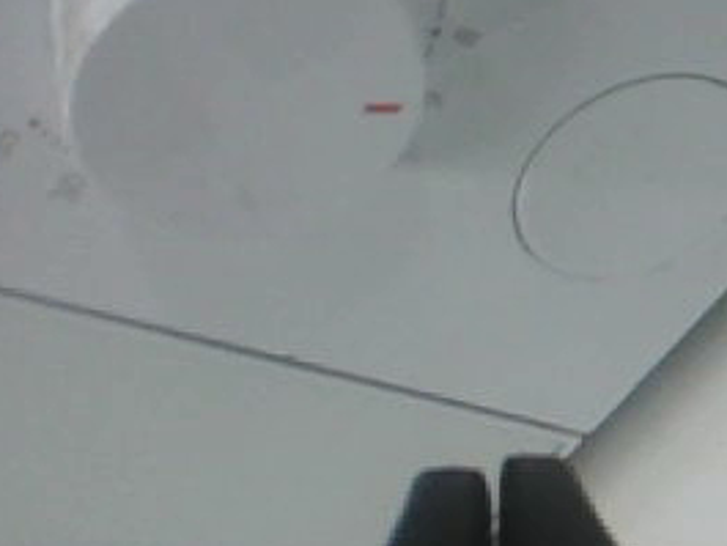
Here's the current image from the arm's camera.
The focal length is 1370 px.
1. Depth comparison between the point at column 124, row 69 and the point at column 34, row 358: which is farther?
point at column 34, row 358
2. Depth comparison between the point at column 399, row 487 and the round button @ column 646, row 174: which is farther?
point at column 399, row 487
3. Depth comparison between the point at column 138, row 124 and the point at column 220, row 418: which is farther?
point at column 220, row 418
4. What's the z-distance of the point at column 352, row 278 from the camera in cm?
18.3
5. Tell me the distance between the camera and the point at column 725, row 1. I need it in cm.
16.3
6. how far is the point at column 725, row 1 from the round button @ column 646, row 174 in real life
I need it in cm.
2.7
